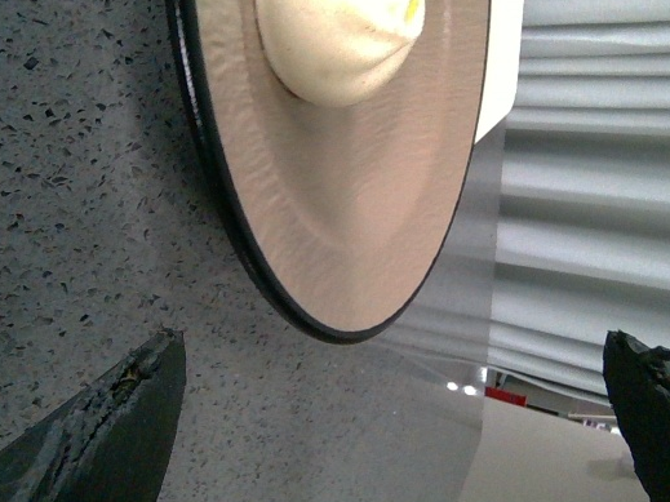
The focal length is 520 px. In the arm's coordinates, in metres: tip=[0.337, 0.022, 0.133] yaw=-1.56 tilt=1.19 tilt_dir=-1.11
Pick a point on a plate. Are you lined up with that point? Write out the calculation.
Plate: pixel (355, 212)
Where the gripper would land, going straight down: (82, 298)
Gap right in the image ≈ 0.097 m
Gap up in the image ≈ 0.018 m
Image right, in the arm's axes = (cos(yaw), sin(yaw)) = (cos(-1.56), sin(-1.56)) = (0.011, -1.000)
Image up, in the arm's axes = (-sin(yaw), cos(yaw)) = (1.000, 0.011)
Move = gap right · image right + gap up · image up = 0.097 · (0.011, -1.000) + 0.018 · (1.000, 0.011) = (0.019, -0.097) m
New position = tip + move = (0.337, 0.022) + (0.019, -0.097) = (0.356, -0.075) m
Length of the move = √(0.019² + (-0.097)²) = 0.099 m
Lined up (within 0.02 m)? 0.099 ≥ 0.02, so no
